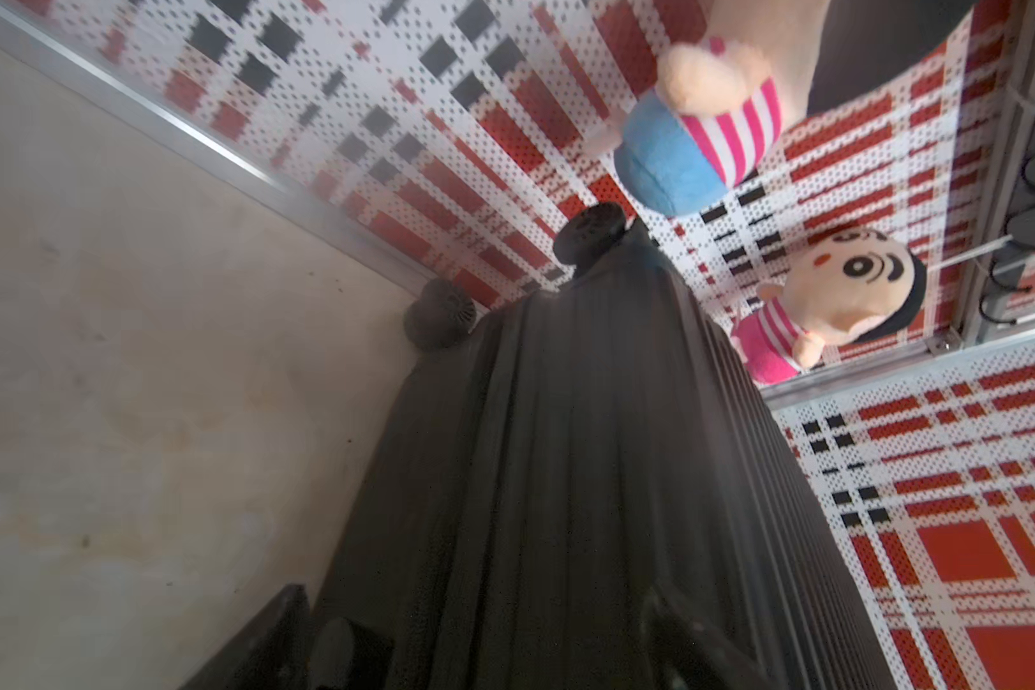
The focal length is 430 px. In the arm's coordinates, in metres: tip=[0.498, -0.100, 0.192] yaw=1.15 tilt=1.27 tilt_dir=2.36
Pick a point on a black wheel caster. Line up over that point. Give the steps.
Black wheel caster: at (440, 319)
Where the gripper would land: (180, 653)
Error right in the picture ≈ 0.097 m
Error up in the picture ≈ 0.215 m
Picture right, in the arm's axes = (cos(yaw), sin(yaw)) = (cos(1.15), sin(1.15)) = (0.408, 0.913)
Picture up, in the arm's axes = (-sin(yaw), cos(yaw)) = (-0.913, 0.408)
Move = error right × picture right + error up × picture up = 0.097 × (0.408, 0.913) + 0.215 × (-0.913, 0.408) = (-0.157, 0.176) m
Target = tip + move = (0.498, -0.100) + (-0.157, 0.176) = (0.341, 0.076) m
Distance to move = √((-0.157)² + 0.176²) = 0.236 m
Lined up before the move (within 0.02 m)? 0.236 ≥ 0.02, so no
